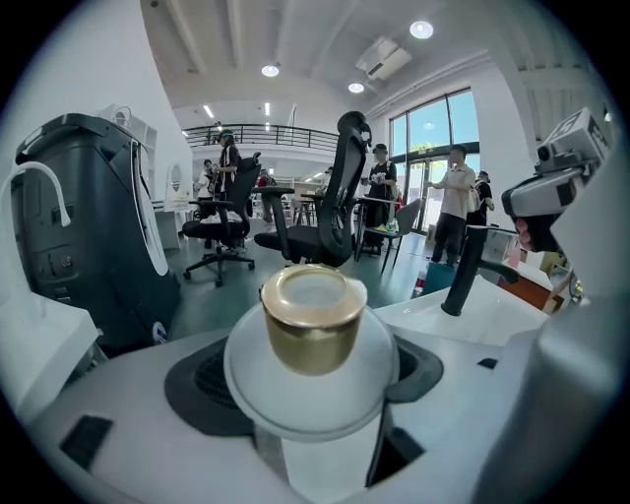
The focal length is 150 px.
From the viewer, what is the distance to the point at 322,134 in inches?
177.81

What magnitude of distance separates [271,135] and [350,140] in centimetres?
545.0

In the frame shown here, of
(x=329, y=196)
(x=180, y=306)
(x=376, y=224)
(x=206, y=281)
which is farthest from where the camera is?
(x=376, y=224)

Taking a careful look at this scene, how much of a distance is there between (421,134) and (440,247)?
4237 millimetres

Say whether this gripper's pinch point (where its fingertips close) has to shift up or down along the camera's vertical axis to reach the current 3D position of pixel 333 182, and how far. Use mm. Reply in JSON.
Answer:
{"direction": "up", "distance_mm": 357}

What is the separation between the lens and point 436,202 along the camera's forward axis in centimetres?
331.7

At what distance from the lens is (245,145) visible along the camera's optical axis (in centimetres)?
403.6

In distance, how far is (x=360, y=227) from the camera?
1.68m

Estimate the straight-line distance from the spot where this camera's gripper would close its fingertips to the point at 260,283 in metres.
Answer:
1.16

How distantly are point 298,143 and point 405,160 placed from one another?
12.015 feet

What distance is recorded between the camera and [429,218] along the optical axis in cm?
358.3

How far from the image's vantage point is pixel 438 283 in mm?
887

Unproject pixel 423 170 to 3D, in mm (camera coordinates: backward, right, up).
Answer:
(-3474, 3344, 2413)

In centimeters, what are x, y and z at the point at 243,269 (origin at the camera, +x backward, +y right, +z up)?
(-135.9, -65.5, -17.1)

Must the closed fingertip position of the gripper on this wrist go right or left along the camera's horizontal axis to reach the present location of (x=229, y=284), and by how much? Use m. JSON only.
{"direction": "left", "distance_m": 0.656}

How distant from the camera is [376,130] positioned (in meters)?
4.38

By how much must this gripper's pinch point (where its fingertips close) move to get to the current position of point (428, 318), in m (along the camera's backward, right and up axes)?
(-0.114, 0.214, -0.073)

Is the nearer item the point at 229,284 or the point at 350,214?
the point at 350,214

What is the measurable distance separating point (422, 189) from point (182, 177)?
20.050ft

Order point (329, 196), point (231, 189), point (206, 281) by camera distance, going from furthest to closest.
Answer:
point (231, 189) → point (206, 281) → point (329, 196)

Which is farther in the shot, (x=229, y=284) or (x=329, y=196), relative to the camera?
(x=229, y=284)

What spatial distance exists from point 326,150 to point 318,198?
4848mm

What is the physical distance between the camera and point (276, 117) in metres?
4.28

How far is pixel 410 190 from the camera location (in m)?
4.03

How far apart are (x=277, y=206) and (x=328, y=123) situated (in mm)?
5835

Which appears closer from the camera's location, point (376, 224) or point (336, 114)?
point (376, 224)

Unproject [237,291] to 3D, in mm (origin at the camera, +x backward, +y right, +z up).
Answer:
(-1009, -542, -297)
